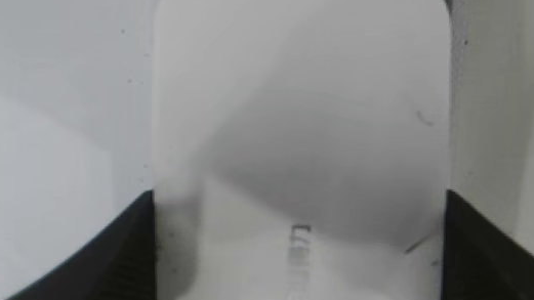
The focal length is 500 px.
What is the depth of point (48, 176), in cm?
14.4
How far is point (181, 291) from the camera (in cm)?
10.5
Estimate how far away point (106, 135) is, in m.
0.141
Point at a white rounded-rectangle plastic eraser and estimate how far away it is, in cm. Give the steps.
Position in the image: (299, 125)
Endpoints: (155, 168), (449, 168)
Size in the image = 449 - 155 = 294 px
Physical size ≈ 6.0 cm
Distance = focal length × physical size / size in the image = 500 × 6.0 / 294 = 10.2 cm
